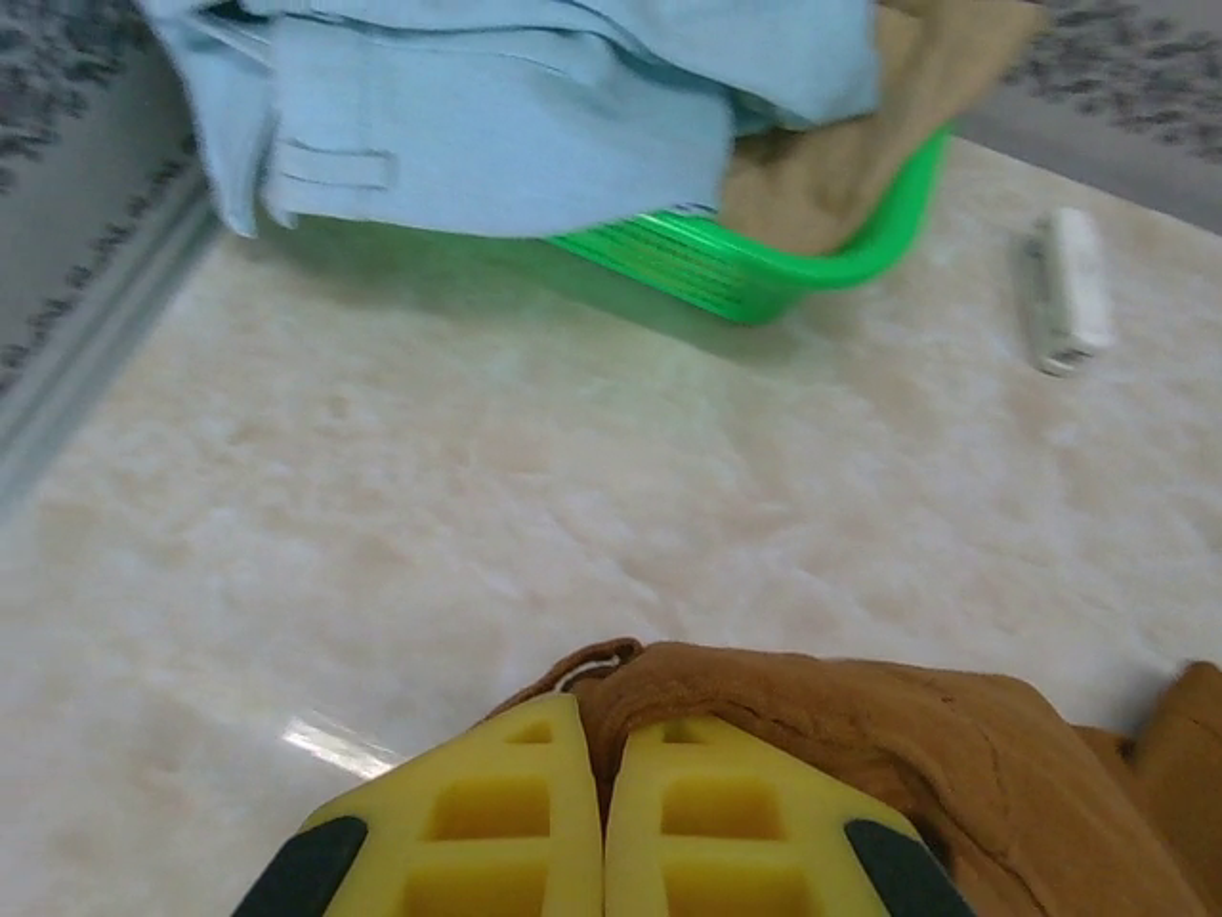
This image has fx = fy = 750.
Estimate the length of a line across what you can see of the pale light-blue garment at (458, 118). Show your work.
True size ≈ 32.2 cm
Edge pixels: (197, 118), (839, 118)
Apparent size = 839 - 197 = 642 px
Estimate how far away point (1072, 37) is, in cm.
47.9
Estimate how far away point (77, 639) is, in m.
0.331
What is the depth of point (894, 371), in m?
0.451
